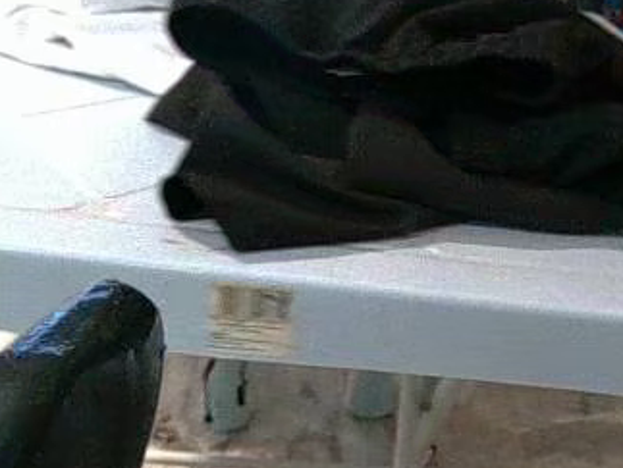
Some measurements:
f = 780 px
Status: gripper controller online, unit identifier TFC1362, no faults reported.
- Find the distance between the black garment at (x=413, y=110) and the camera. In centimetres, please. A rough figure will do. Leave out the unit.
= 36
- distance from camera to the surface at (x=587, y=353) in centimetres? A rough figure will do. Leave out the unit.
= 31
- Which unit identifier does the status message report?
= TFC1362
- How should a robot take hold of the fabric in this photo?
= It should gently pinch a raised fold and lift slowly, so that the fabric does not slip or snag.
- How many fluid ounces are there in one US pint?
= There are 16 US fluid ounces in one US pint.
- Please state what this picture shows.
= The picture shows a heap of dark fabric lying on a pale work surface, with a glossy black object, possibly part of the gripper, at the lower left.
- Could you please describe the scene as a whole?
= A bunched dark cloth rests on a light-coloured table whose front edge bears a worn, yellowish label. A shiny black rounded object, possibly a gripper finger, enters from the lower left. Beneath the table, pale supports and a brownish floor or background are visible.
